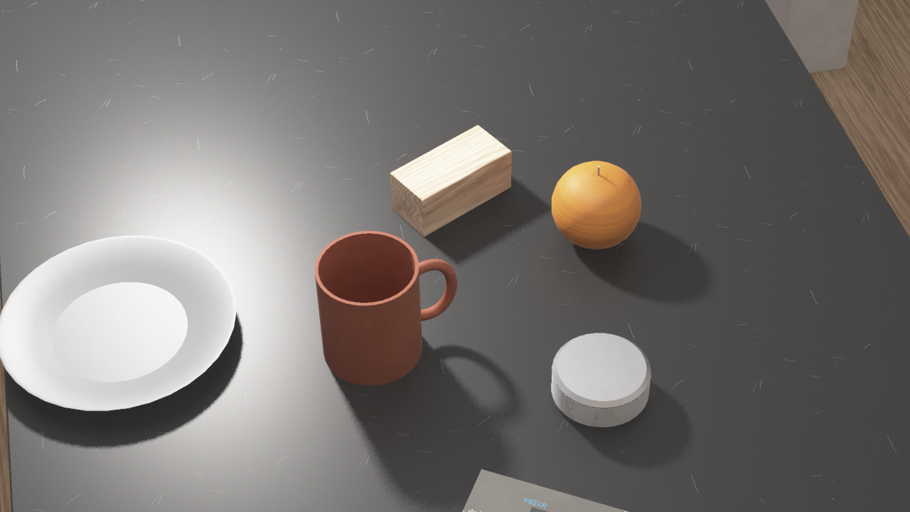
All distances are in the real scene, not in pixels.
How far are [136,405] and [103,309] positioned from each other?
0.139m

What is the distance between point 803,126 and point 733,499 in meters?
0.484

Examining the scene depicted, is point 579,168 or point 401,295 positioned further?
point 579,168

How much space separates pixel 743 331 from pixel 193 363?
1.621 ft

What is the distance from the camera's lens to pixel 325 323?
55.84 inches

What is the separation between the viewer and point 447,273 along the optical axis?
143.9 cm

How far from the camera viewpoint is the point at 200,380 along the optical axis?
57.24 inches

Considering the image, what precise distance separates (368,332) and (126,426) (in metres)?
0.226

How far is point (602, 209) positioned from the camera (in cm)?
150.7

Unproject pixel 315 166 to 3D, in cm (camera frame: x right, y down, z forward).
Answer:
(-14.0, -9.0, 165.0)

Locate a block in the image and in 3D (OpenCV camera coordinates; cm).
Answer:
[451,180], at (-0.4, -7.2, 156.2)

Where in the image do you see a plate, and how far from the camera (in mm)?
(116, 323), 1499 mm

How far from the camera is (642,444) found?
139.7cm

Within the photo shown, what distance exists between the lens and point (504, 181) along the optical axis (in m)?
1.611

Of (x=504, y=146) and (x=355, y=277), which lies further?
(x=504, y=146)

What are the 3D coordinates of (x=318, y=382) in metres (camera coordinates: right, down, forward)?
(-0.121, 0.112, 1.450)

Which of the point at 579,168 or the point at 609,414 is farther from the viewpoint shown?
the point at 579,168

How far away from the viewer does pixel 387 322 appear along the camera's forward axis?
1.394m

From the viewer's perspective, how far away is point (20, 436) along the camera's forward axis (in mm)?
1412
